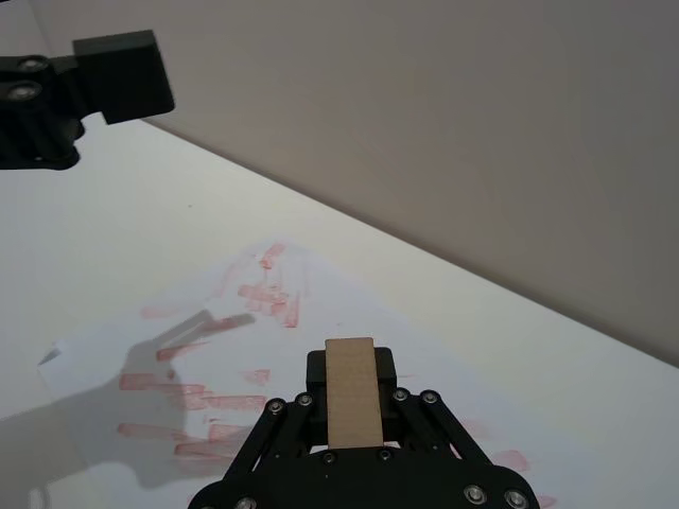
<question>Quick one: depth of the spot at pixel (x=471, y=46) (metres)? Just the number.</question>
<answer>0.266</answer>
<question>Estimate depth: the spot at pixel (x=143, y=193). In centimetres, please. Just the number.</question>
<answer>42.6</answer>
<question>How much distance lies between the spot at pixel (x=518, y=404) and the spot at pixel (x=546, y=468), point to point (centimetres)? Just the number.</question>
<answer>3.9</answer>
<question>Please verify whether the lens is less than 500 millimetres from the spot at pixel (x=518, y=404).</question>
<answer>Yes</answer>
